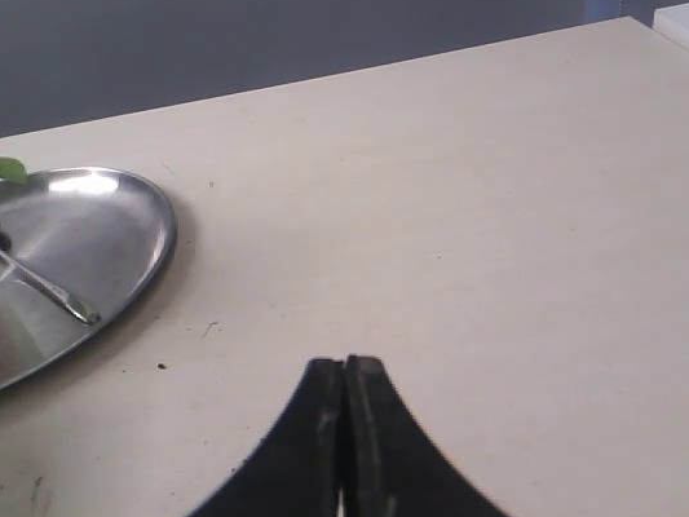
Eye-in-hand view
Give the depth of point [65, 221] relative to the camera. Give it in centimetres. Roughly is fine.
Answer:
The depth is 50cm.
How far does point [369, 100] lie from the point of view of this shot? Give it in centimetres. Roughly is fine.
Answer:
It's 61cm away.
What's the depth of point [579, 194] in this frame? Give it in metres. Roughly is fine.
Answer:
Point [579, 194] sits about 0.44m away.
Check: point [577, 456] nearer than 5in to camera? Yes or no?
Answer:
No
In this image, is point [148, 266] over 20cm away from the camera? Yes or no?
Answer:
Yes
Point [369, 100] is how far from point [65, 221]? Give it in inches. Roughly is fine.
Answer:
Looks like 11in.
